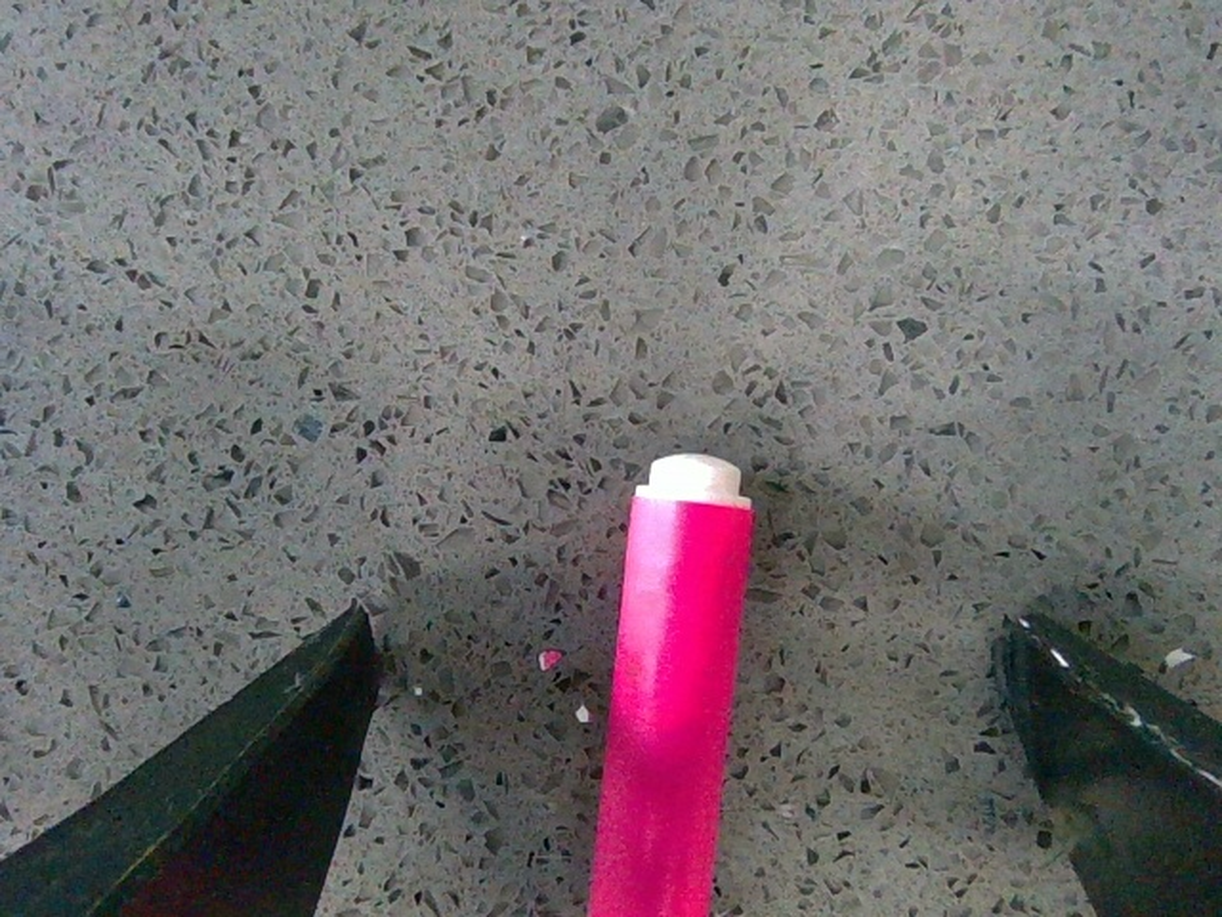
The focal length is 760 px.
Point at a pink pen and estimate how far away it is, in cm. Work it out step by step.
Location: (673, 709)
Edges: (611, 682), (732, 695)
Apparent span = √((732 − 611)² + (695 − 682)²) = 122 px
Physical span ≈ 1.5 cm
Depth = focal length × physical span ÷ apparent span = 760 × 1.5 ÷ 122 = 9.3 cm
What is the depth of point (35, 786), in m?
0.106
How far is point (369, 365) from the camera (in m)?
0.107
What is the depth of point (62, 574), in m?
0.107
